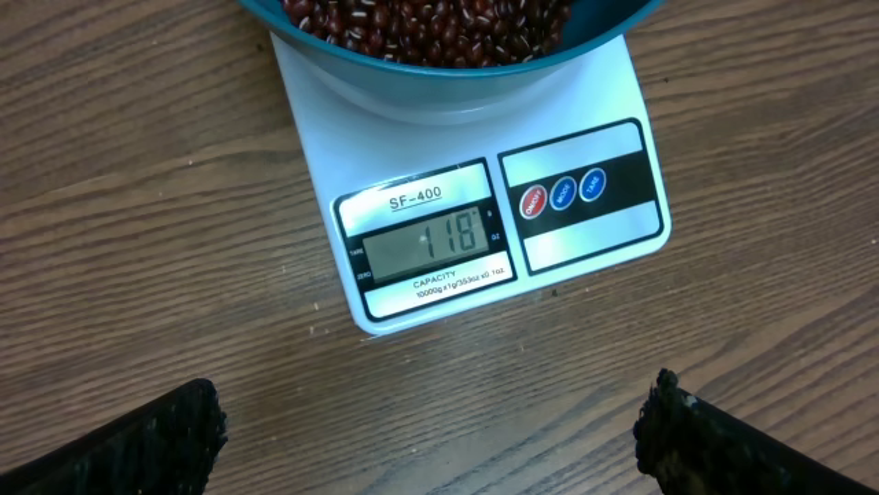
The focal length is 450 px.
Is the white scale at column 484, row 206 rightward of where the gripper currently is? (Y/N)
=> Y
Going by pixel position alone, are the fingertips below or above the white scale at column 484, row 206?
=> below
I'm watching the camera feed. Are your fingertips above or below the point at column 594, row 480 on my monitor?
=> above
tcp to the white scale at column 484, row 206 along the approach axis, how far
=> 11.3 cm
